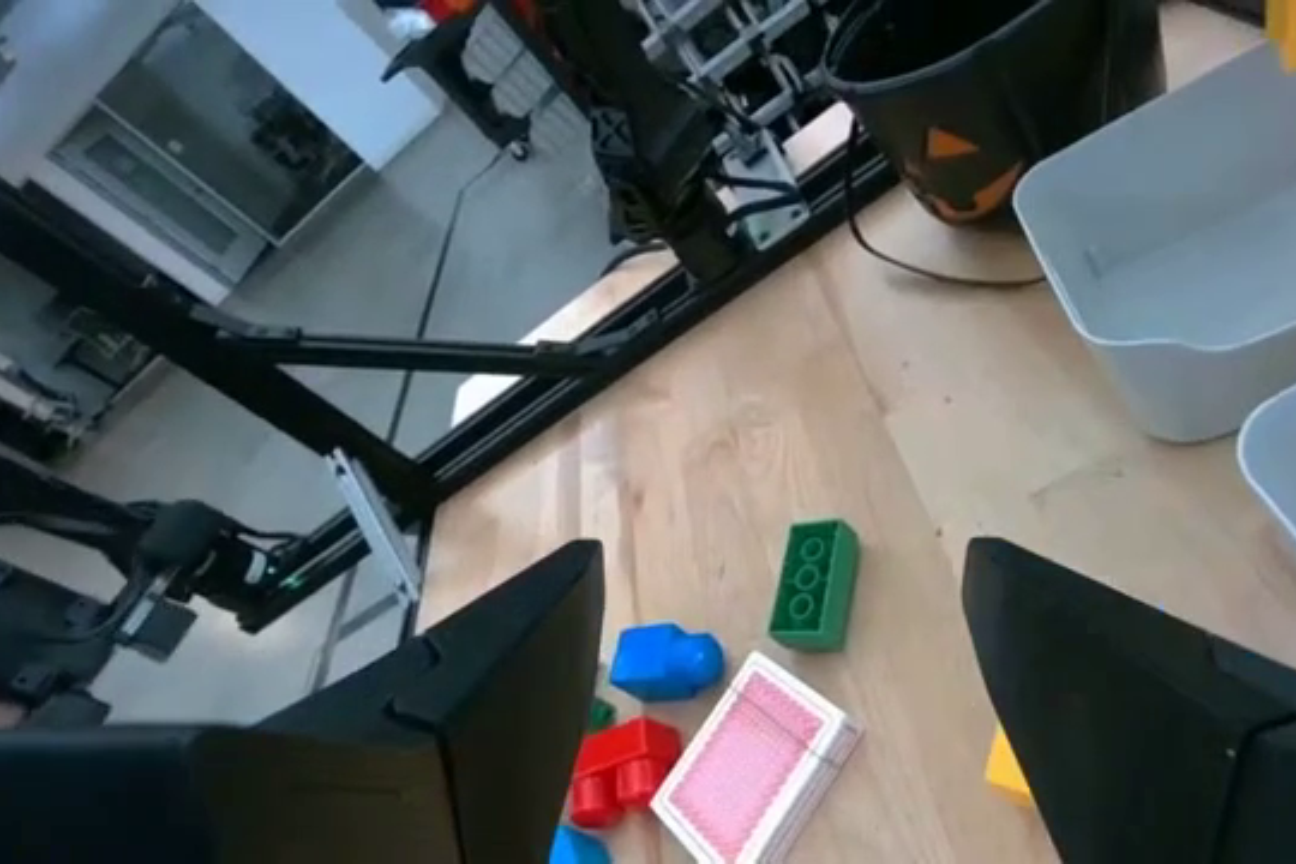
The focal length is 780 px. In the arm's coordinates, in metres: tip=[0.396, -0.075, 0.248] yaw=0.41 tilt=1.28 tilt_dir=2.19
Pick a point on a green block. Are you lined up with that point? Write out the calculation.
Green block: pixel (817, 574)
Spot straight below the gripper: below the image
Gap right in the image ≈ -0.090 m
Gap up in the image ≈ 0.181 m
Image right, in the arm's axes = (cos(yaw), sin(yaw)) = (cos(0.41), sin(0.41)) = (0.917, 0.399)
Image up, in the arm's axes = (-sin(yaw), cos(yaw)) = (-0.399, 0.917)
Move = gap right × image right + gap up × image up = -0.090 × (0.917, 0.399) + 0.181 × (-0.399, 0.917) = (-0.155, 0.130) m
New position = tip + move = (0.396, -0.075) + (-0.155, 0.130) = (0.241, 0.055) m
Distance to move = √((-0.155)² + 0.130²) = 0.202 m
Lined up (within 0.02 m)? 0.202 ≥ 0.02, so no
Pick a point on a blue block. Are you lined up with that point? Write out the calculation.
Blue block: pixel (668, 661)
Spot straight below the gripper: below the image
Gap right in the image ≈ -0.179 m
Gap up in the image ≈ 0.161 m
Image right, in the arm's axes = (cos(yaw), sin(yaw)) = (cos(0.41), sin(0.41)) = (0.917, 0.399)
Image up, in the arm's axes = (-sin(yaw), cos(yaw)) = (-0.399, 0.917)
Move = gap right × image right + gap up × image up = -0.179 × (0.917, 0.399) + 0.161 × (-0.399, 0.917) = (-0.228, 0.076) m
New position = tip + move = (0.396, -0.075) + (-0.228, 0.076) = (0.168, 0.001) m
Distance to move = √((-0.228)² + 0.076²) = 0.240 m
Lined up (within 0.02 m)? 0.240 ≥ 0.02, so no
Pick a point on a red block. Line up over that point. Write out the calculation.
Red block: pixel (625, 757)
Spot straight below the gripper: below the image
Gap right in the image ≈ -0.206 m
Gap up in the image ≈ 0.117 m
Image right, in the arm's axes = (cos(yaw), sin(yaw)) = (cos(0.41), sin(0.41)) = (0.917, 0.399)
Image up, in the arm's axes = (-sin(yaw), cos(yaw)) = (-0.399, 0.917)
Move = gap right × image right + gap up × image up = -0.206 × (0.917, 0.399) + 0.117 × (-0.399, 0.917) = (-0.236, 0.025) m
New position = tip + move = (0.396, -0.075) + (-0.236, 0.025) = (0.160, -0.050) m
Distance to move = √((-0.236)² + 0.025²) = 0.237 m
Lined up to begin with (within 0.02 m)? 0.237 ≥ 0.02, so no
